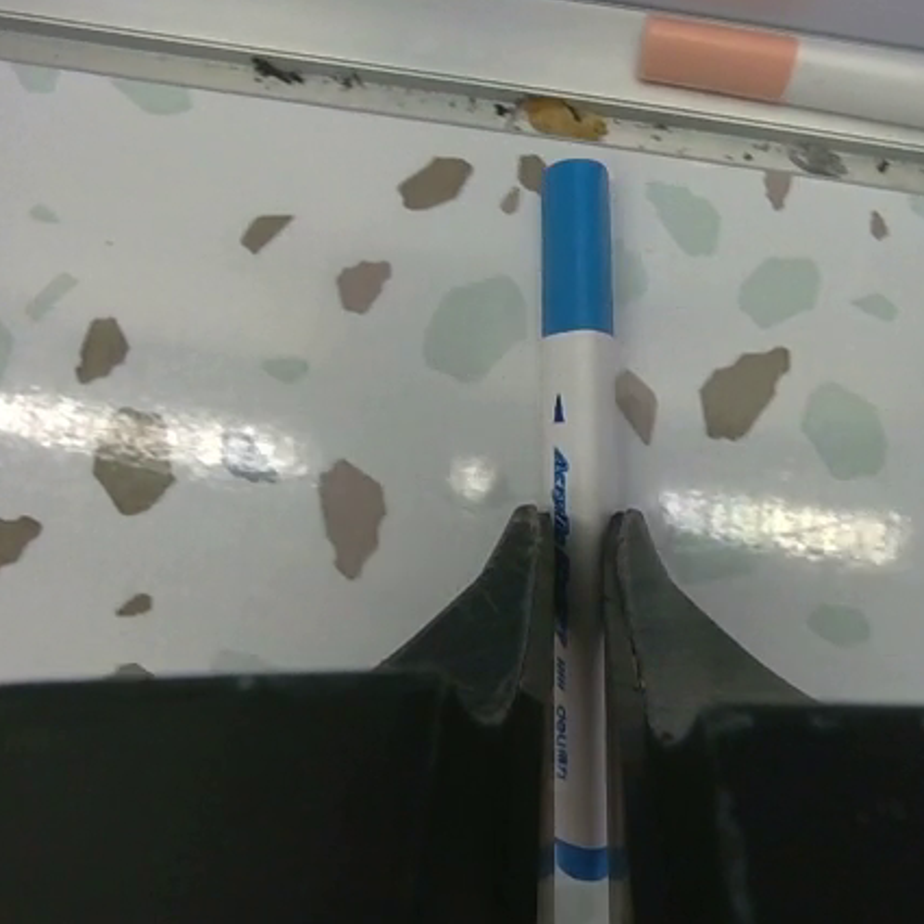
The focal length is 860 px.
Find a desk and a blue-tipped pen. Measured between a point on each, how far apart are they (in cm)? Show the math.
Desk: at (161, 325), depth ~ 15.5 cm
Blue-tipped pen: at (572, 305), depth ~ 14.5 cm
Gap in the image plane ~ 7.5 cm
Depth gap = 15.5 - 14.5 = 1.0 cm
Straight-line distance = sqrt(gap in the image plane**2 + depth gap**2) = sqrt(7.5**2 + 1.0**2) = 7.6 cm
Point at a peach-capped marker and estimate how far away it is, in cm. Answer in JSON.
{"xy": [920, 96], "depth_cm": 16.6}
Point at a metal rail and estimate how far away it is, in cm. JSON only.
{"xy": [205, 20], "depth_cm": 17.1}
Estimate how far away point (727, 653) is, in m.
0.09
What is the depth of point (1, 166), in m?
0.15
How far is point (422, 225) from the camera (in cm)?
15.7
